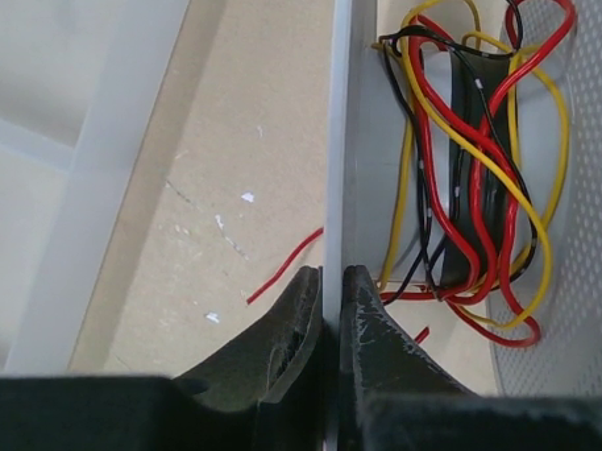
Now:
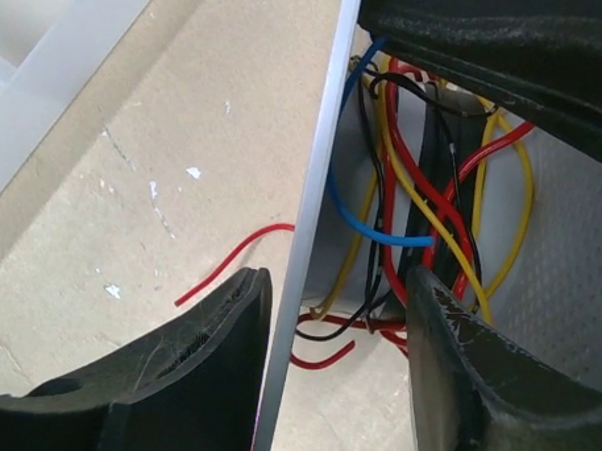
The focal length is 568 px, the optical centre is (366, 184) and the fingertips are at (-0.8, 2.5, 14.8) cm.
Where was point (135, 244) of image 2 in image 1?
[218, 273]
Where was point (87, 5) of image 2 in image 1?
[111, 84]
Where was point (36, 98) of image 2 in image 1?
[103, 172]
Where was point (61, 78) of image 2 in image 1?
[118, 150]
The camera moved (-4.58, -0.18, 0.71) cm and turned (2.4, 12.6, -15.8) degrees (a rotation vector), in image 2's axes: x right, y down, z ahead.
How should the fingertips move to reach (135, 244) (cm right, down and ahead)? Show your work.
In image 1: (218, 273)
Lens distortion: small
With the camera's turn undone = (218, 273) rotated by (-2.4, -12.6, 15.8) degrees = (49, 240)
Parallax in x = 49 - 135 = -86 px
Pixels from centre = 49 - 366 = -317 px
Depth = (focal length × move right - pixels from centre × move ahead) / parallax = (568 × (-4.58) - (-317) × 0.71) / (-86) = (-2601.44 - (-225.07)) / (-86) = -2376.37 / (-86) = 27.6 cm
Right of the camera = (x - centre x) × depth / focal length = (135 - 366) × 27.6 / 568 = -11.2 cm
Down from the camera = (y - centre y) × depth / focal length = (244 - 184) × 27.6 / 568 = 2.9 cm
From the fingertips = (right, down, depth) - fingertips = (-11.2, 2.9, 27.6) - (-0.8, 2.5, 14.8) = (-10.4, 0.4, 12.8) cm
If I closed now, would that point be between the fingertips? no
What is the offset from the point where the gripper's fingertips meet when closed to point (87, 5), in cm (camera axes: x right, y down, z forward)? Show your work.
In image 1: (111, 84)
Lens distortion: small
With the camera's turn undone = (111, 84) rotated by (-2.4, -12.6, 15.8) degrees = (-13, 5)
Parallax in x = -13 - 87 = -100 px
Pixels from centre = -13 - 366 = -379 px
Depth = (focal length × move right - pixels from centre × move ahead) / parallax = (568 × (-4.58) - (-379) × 0.71) / (-100) = (-2601.44 - (-269.09)) / (-100) = -2332.35 / (-100) = 23.3 cm
Right of the camera ≈ -11.6 cm
Down from the camera ≈ -7.4 cm
From the fingertips = (right, down, depth) - fingertips = (-11.6, -7.4, 23.3) - (-0.8, 2.5, 14.8) = (-10.8, -9.9, 8.5) cm
If I closed now, would that point be between the fingertips? no
